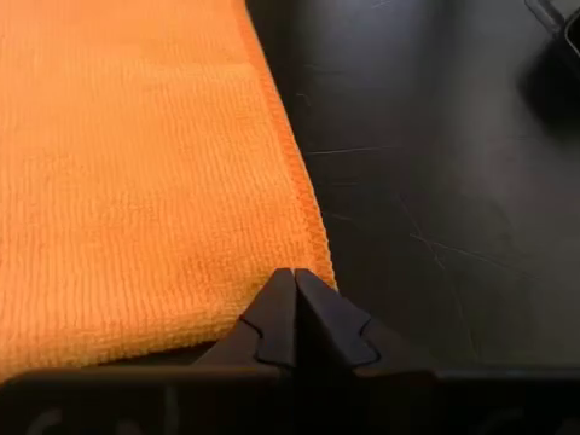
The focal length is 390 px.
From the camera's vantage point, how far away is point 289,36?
16.6 centimetres

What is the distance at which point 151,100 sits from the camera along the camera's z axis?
0.132 meters

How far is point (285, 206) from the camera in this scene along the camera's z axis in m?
0.122

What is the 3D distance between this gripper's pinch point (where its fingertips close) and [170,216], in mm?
41

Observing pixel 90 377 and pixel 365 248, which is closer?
pixel 90 377

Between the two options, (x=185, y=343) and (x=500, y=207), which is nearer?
(x=185, y=343)

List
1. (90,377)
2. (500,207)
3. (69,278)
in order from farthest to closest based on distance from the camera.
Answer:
(500,207)
(69,278)
(90,377)

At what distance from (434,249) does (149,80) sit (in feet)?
0.371

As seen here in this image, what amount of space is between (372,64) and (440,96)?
3.1 cm

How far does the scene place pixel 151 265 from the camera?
0.104 metres

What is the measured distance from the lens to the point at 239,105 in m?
0.138

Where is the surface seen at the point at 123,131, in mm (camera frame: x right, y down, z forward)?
(-54, -28, 124)

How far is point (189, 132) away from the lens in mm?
128

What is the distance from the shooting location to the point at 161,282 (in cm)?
10.2

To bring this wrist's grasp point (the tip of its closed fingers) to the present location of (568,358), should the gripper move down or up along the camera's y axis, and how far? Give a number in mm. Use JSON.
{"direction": "down", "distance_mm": 21}

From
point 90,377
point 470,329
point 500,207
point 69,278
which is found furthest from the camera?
point 500,207

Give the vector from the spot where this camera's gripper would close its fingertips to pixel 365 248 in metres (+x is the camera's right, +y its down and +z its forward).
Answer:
(0.022, -0.011, 0.013)

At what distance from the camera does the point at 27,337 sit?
0.289ft

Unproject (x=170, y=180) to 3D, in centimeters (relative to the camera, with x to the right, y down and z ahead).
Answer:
(-3.7, -1.1, 11.8)

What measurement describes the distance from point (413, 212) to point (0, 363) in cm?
12.4

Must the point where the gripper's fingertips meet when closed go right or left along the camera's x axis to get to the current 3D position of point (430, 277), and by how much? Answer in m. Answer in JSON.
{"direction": "right", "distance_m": 0.042}

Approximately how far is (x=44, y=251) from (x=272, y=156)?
0.074m

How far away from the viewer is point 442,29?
0.191 m

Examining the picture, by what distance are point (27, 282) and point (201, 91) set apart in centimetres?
8.3

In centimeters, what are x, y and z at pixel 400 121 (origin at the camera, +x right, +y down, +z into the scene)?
(4.2, -3.7, 15.4)

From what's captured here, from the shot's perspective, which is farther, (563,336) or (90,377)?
(563,336)
